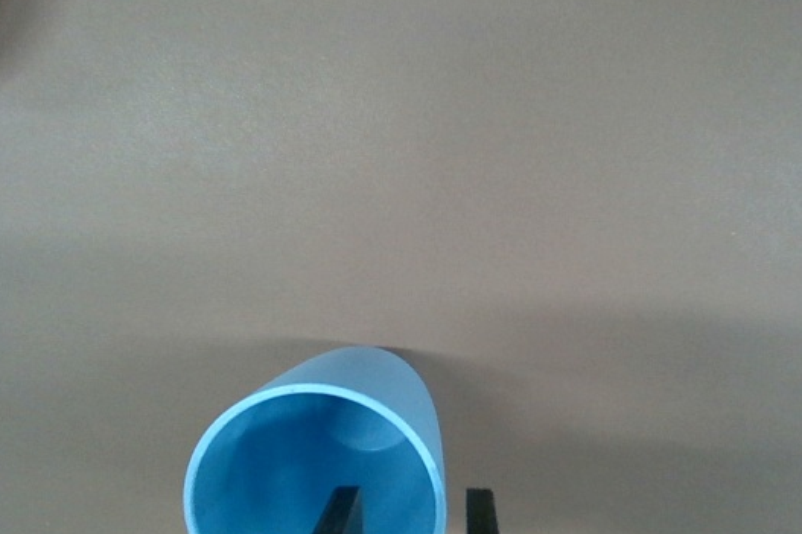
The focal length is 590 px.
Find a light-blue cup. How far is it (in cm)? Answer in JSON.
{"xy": [349, 419], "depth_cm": 28.0}
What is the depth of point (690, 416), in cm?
27.9
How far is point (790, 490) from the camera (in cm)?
28.5
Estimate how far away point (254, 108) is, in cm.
25.8
